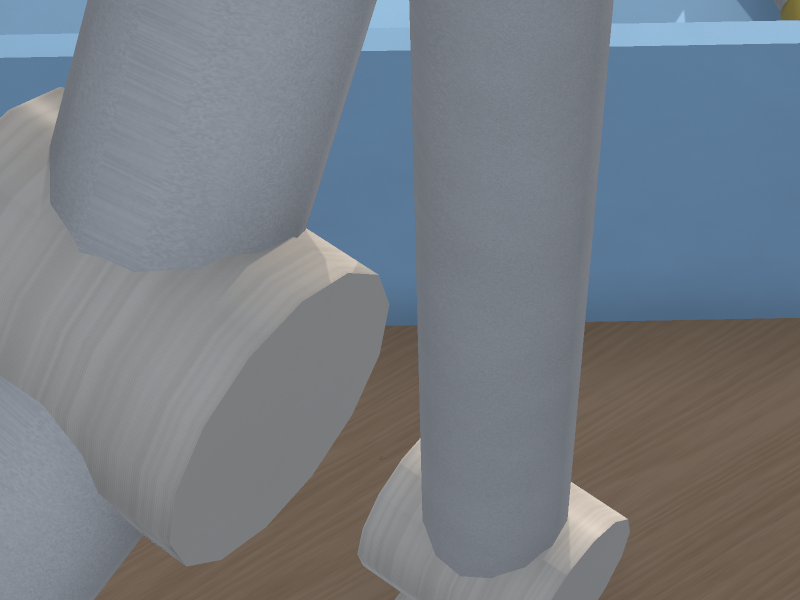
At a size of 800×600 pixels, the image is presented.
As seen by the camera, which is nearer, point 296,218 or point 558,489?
point 296,218

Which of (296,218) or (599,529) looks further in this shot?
(599,529)

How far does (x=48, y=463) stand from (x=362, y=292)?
0.06m

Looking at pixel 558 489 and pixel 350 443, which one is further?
pixel 350 443

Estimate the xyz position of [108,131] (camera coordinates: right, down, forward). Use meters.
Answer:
(-0.046, -0.027, 0.383)

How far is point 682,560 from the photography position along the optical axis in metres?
0.88

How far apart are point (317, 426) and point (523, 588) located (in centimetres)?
31.4

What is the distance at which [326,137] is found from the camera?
393 millimetres

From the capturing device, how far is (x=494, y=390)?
631 mm

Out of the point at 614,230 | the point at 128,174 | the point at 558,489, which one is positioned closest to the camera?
the point at 128,174

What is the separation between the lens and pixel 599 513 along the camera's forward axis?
73.9 centimetres

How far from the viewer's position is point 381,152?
0.84m

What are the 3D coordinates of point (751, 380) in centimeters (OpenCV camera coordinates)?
(13.4, 3.1, 92.5)

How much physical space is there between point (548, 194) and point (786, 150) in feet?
1.01

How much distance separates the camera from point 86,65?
386 mm

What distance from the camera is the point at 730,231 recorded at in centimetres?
88.9

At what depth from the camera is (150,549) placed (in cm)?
88.8

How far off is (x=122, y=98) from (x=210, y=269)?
0.03 m

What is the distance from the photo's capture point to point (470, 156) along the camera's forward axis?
54.4 centimetres

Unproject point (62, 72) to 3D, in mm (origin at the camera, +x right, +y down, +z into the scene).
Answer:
(-112, -75, 803)

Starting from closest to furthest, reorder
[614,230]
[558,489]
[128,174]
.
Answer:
1. [128,174]
2. [558,489]
3. [614,230]

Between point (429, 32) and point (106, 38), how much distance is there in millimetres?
146

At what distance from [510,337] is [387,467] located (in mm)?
303
